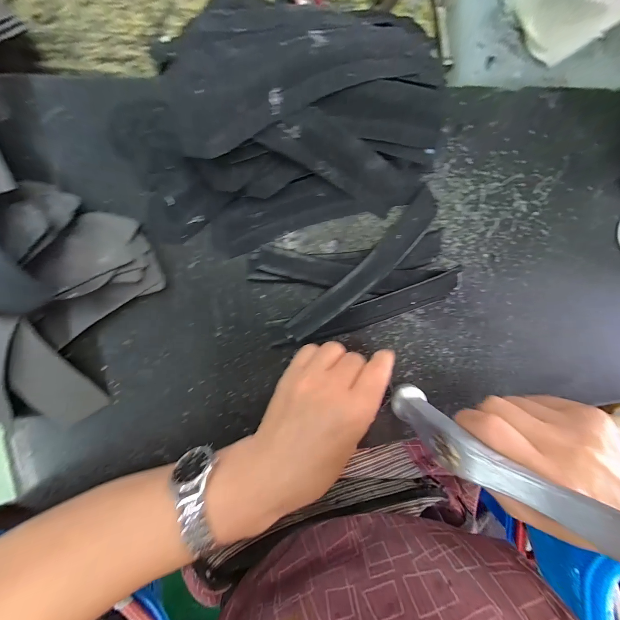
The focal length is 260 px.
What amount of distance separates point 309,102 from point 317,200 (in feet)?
0.197

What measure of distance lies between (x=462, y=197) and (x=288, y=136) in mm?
156

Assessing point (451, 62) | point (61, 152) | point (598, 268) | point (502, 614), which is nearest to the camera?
point (502, 614)

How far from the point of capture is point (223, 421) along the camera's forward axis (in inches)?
8.43

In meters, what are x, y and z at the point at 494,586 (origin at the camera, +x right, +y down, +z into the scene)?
(0.120, 0.179, 0.170)

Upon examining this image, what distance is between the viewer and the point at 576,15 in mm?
188

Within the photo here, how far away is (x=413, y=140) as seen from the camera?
7.64 inches

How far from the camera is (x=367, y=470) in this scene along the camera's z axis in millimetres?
295

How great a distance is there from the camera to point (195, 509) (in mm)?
152

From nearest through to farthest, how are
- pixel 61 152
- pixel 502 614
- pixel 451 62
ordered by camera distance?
1. pixel 502 614
2. pixel 61 152
3. pixel 451 62

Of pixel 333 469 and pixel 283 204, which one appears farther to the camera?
pixel 283 204

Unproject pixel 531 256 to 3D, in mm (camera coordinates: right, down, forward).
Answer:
(204, -50, 241)

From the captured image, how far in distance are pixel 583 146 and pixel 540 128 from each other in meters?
0.048

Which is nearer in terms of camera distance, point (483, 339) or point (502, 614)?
point (502, 614)

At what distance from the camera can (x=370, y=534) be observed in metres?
0.218

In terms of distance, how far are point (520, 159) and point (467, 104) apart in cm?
6.9

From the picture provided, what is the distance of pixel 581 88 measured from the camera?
22.8 cm

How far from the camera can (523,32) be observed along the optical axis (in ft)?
0.684

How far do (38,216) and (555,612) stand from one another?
39.0cm

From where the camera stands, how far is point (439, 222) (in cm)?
22.4

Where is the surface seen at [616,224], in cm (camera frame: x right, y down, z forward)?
(29.2, -8.2, 25.0)

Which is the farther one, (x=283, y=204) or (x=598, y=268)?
(x=598, y=268)

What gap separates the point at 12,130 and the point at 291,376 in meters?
0.246
